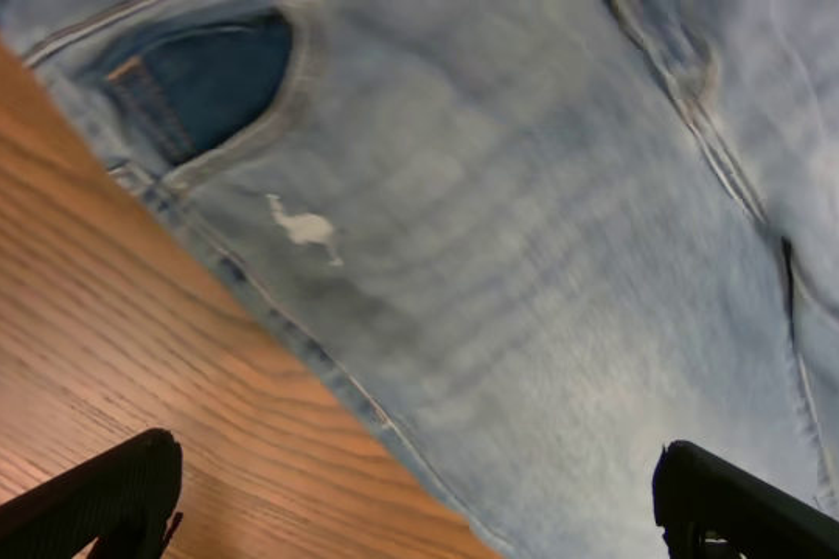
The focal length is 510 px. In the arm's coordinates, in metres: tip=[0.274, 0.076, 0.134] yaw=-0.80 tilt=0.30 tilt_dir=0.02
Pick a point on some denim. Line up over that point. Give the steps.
Denim: at (552, 210)
Spot straight below the gripper: (354, 281)
Error right in the picture: about 0.095 m
Error up in the picture: about 0.032 m
Picture right, in the arm's axes = (cos(yaw), sin(yaw)) = (cos(-0.80), sin(-0.80)) = (0.697, -0.717)
Picture up, in the arm's axes = (-sin(yaw), cos(yaw)) = (0.717, 0.697)
Move = error right * picture right + error up * picture up = 0.095 * (0.697, -0.717) + 0.032 * (0.717, 0.697) = (0.089, -0.046) m
Goal = tip + move = (0.274, 0.076) + (0.089, -0.046) = (0.363, 0.030) m
Length of the move = sqrt(0.089^2 + (-0.046)^2) = 0.100 m
Lined up before moving (within 0.02 m)? 0.100 >= 0.02, so no
